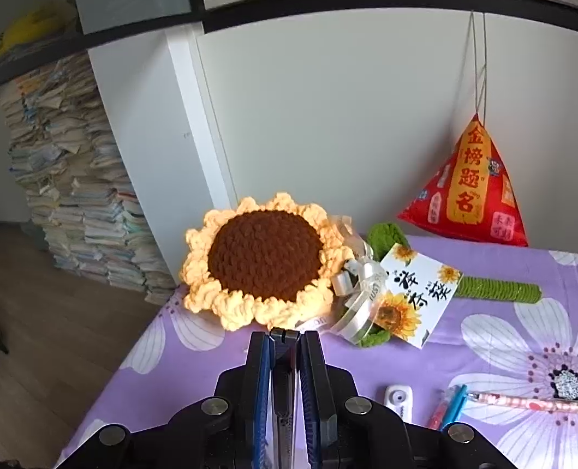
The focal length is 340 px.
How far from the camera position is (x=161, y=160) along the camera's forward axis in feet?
2.283

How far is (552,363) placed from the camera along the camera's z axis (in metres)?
0.246

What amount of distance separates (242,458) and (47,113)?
3.959 feet

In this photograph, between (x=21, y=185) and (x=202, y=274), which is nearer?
(x=202, y=274)

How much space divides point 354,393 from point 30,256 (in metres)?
2.236

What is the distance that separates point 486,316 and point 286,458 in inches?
11.84

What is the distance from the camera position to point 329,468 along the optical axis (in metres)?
0.063

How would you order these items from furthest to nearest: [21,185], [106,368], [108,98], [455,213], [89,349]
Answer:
[21,185] > [89,349] > [106,368] > [108,98] > [455,213]

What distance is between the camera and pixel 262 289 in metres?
0.342

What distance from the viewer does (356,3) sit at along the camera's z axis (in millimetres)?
460

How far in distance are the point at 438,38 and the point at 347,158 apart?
0.946ft

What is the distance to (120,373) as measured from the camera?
12.82 inches

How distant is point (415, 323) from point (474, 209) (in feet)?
0.782

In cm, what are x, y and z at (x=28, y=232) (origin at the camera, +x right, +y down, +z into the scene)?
(-151.6, -3.6, 153.6)

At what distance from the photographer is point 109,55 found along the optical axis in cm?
56.3

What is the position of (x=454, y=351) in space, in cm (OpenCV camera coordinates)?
(16.6, 11.4, 29.2)

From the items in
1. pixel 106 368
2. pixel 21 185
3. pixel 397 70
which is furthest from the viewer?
pixel 21 185

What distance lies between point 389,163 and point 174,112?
42.9 centimetres

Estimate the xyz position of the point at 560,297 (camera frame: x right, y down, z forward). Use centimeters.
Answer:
(33.5, 7.1, 30.8)

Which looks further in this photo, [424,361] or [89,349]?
[89,349]

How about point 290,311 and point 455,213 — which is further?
point 455,213

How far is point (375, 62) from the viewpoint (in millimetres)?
503

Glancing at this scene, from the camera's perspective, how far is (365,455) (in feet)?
0.202
